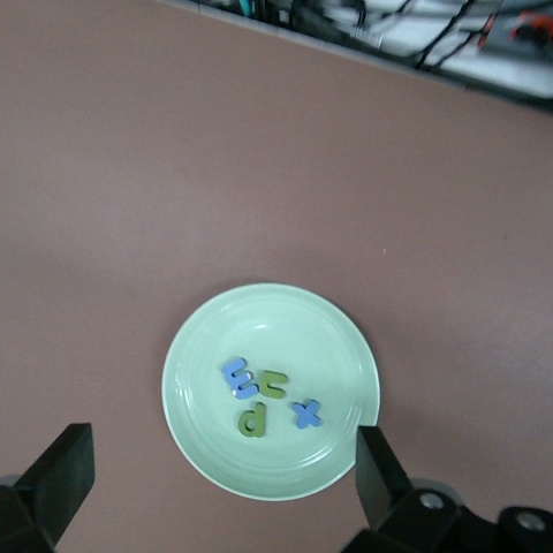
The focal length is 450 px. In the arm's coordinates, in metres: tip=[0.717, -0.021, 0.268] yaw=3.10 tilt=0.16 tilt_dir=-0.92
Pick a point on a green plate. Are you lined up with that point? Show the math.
Green plate: pixel (290, 333)
Where the gripper would land: (271, 355)
Offset right in the image ~ 0.019 m
Offset up in the image ~ 0.020 m
Image right, in the arm's axes = (cos(yaw), sin(yaw)) = (cos(3.10), sin(3.10)) = (-0.999, 0.042)
Image up, in the arm's axes = (-sin(yaw), cos(yaw)) = (-0.042, -0.999)
Move = offset right * image right + offset up * image up = 0.019 * (-0.999, 0.042) + 0.020 * (-0.042, -0.999) = (-0.020, -0.019) m
Target = tip + move = (0.717, -0.021) + (-0.020, -0.019) = (0.697, -0.040) m
Distance to move = sqrt((-0.020)**2 + (-0.019)**2) = 0.028 m
Lined up (within 0.02 m)? 0.028 >= 0.02, so no
